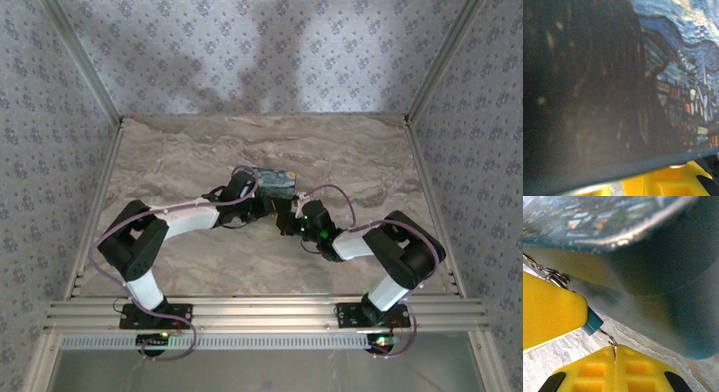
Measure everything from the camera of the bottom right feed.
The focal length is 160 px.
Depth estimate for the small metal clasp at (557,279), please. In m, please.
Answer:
The camera is 0.087 metres from the small metal clasp at (557,279).
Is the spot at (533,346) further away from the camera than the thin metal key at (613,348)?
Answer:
Nope.
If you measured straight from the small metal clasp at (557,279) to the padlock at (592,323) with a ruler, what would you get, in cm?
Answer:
It's about 3.1 centimetres.
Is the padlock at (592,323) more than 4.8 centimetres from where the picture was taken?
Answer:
Yep.
